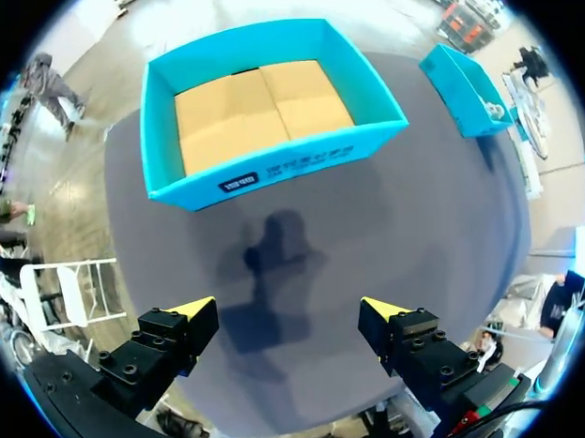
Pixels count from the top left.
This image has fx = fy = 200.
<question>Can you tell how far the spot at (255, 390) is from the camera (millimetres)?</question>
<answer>Depth: 317 mm.</answer>
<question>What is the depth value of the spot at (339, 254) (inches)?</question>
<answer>Maybe 13.9 in.</answer>
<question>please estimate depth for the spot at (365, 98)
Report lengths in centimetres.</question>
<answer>The depth is 29.2 cm.</answer>
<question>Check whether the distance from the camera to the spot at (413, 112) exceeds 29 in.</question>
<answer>No.</answer>
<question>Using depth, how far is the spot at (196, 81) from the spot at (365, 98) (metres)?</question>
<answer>Looks like 0.358 m.</answer>
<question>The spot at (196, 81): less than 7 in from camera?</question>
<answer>No.</answer>
